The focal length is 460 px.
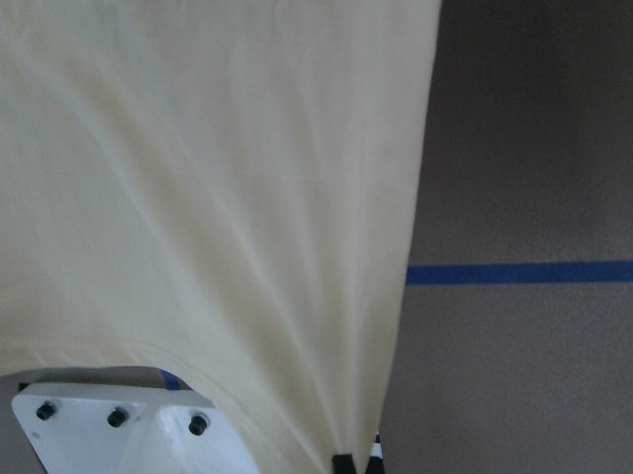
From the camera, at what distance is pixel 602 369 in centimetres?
21.7

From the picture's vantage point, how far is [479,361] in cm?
23.1

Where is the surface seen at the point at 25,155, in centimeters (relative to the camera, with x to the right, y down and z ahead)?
(-15.8, -4.3, 24.6)

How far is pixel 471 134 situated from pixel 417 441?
0.574 ft

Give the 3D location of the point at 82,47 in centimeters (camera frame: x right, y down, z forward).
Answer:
(-12.8, -10.2, 24.8)

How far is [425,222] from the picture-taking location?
0.209m

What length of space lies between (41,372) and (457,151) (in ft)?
0.976

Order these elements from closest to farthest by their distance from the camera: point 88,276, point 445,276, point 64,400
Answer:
point 445,276, point 64,400, point 88,276

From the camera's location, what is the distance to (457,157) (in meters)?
0.194

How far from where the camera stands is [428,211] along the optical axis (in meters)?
0.207

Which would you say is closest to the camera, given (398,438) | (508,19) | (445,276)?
(508,19)

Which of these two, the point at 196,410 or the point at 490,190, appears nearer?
the point at 490,190

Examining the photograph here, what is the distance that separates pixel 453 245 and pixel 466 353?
6.0cm

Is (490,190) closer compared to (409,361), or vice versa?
(490,190)

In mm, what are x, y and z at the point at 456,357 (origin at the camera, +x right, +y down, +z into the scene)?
(71, 63, 233)

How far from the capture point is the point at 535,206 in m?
0.194

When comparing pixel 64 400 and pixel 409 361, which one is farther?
pixel 64 400

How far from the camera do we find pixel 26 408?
1.019ft

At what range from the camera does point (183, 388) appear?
0.917 ft

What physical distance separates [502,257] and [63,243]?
28.9 cm

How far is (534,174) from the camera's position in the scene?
0.188 meters

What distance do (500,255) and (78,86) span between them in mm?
246
